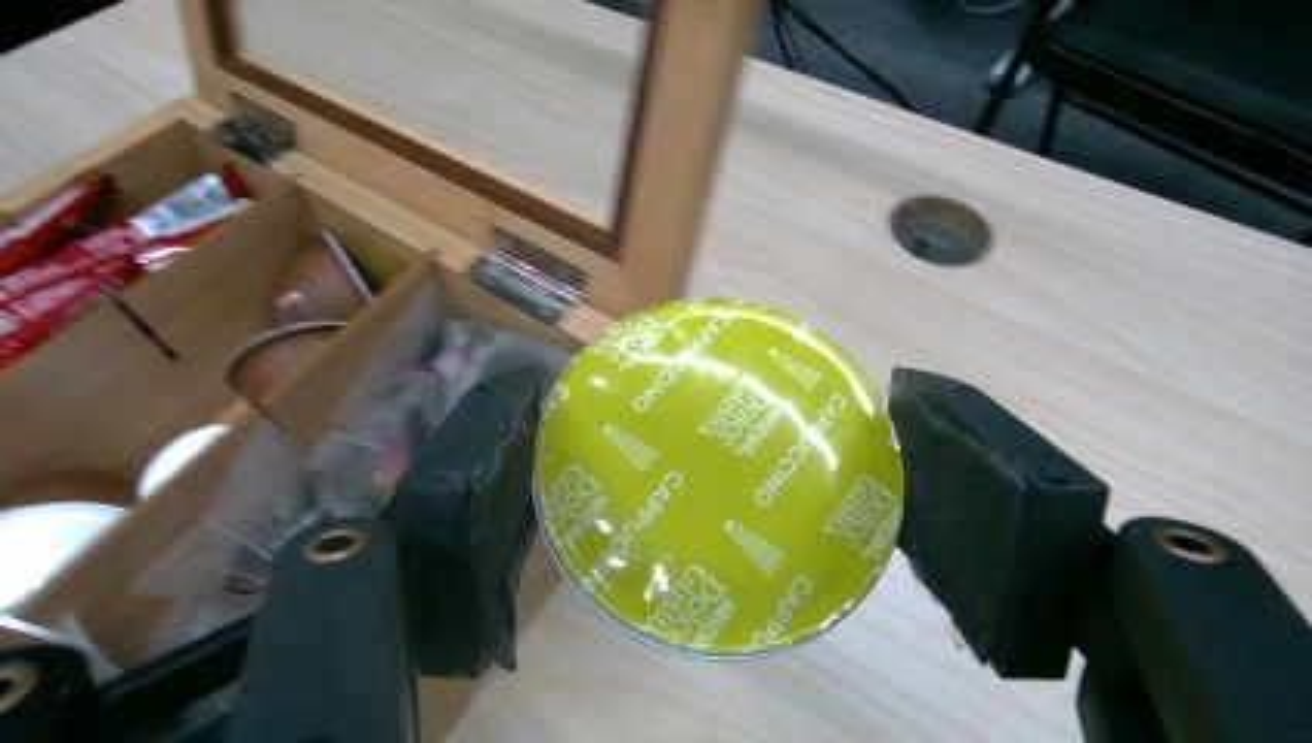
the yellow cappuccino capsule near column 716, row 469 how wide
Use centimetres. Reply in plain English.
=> A gripper closing on the yellow cappuccino capsule near column 716, row 469 needs an opening of about 4.6 centimetres.
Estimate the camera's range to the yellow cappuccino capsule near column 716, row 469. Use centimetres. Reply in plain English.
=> Measured from the camera, the yellow cappuccino capsule near column 716, row 469 is 8.0 centimetres away.
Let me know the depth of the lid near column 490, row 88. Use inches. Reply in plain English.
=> The depth of the lid near column 490, row 88 is 15.7 inches.
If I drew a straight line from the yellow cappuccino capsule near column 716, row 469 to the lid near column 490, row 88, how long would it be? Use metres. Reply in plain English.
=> From the yellow cappuccino capsule near column 716, row 469 to the lid near column 490, row 88 it is 0.382 metres.
